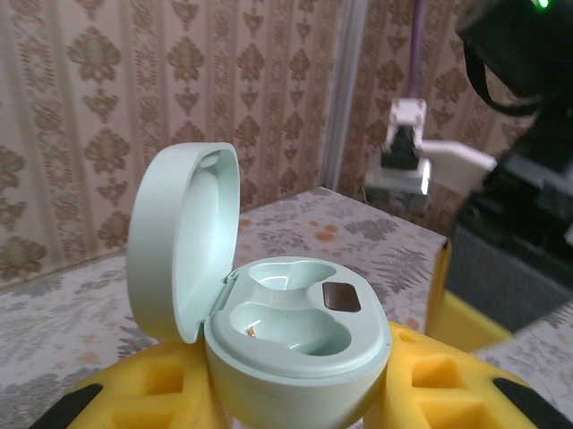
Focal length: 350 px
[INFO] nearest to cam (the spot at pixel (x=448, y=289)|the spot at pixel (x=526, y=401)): The spot at pixel (x=526, y=401).
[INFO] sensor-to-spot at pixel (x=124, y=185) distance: 22.4 inches.
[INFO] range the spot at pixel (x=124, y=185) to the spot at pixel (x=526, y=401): 23.9 inches.
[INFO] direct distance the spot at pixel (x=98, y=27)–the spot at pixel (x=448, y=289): 20.9 inches.
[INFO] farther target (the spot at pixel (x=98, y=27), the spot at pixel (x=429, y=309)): The spot at pixel (x=98, y=27).
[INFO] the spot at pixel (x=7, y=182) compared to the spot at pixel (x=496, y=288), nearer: The spot at pixel (x=496, y=288).
